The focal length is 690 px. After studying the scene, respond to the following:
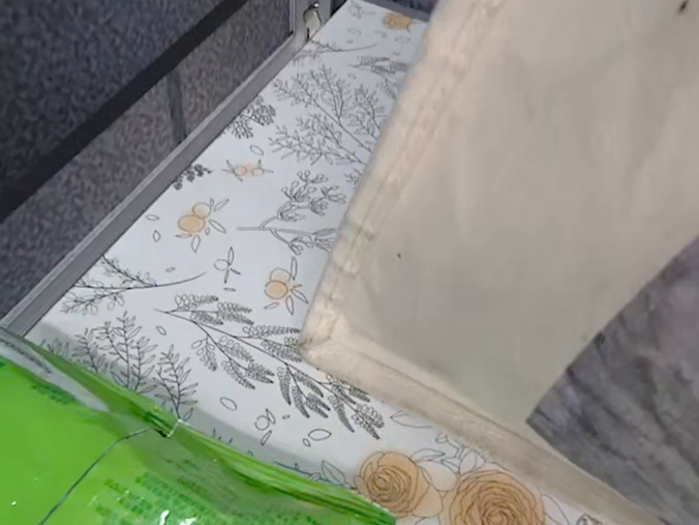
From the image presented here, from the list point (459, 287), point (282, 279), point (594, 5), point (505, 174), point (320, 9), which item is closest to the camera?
point (594, 5)

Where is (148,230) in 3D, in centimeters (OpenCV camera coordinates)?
(-9.6, -1.2, 33.7)

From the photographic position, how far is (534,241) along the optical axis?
0.571ft

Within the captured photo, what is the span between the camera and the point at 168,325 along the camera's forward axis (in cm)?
30.3

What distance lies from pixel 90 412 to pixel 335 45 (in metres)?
0.294

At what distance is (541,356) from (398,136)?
75 millimetres

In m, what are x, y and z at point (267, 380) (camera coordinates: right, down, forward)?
(-0.035, 0.047, 0.288)

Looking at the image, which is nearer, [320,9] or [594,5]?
[594,5]

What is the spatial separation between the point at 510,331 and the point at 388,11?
0.333 metres

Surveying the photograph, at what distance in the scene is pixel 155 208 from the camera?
1.140ft

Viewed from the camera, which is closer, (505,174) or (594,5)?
(594,5)

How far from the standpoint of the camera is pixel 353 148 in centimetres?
38.7

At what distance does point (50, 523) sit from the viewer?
0.183m

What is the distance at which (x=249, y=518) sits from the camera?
7.80 inches

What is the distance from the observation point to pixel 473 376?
0.215 metres

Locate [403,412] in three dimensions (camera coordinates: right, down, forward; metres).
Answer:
(0.022, 0.059, 0.283)

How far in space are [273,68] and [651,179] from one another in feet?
1.332

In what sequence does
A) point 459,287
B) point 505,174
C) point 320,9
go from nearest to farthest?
point 505,174
point 459,287
point 320,9

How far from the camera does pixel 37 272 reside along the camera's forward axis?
1.210 feet

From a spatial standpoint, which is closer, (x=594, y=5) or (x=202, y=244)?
(x=594, y=5)

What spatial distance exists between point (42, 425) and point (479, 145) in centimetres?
14.8

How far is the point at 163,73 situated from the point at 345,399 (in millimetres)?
226

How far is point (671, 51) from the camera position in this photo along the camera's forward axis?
0.138 m
